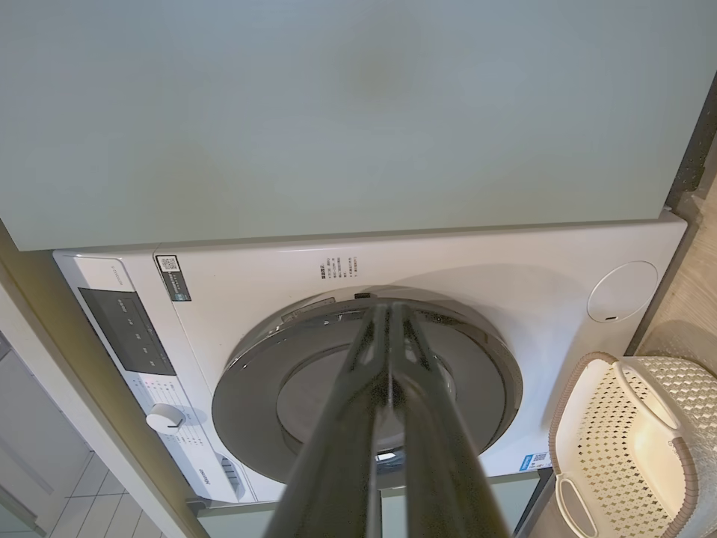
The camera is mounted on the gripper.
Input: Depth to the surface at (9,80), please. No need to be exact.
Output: ~34 cm
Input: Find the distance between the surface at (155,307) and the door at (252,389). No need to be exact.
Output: ~18 cm
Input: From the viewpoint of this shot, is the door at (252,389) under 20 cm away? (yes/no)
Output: no
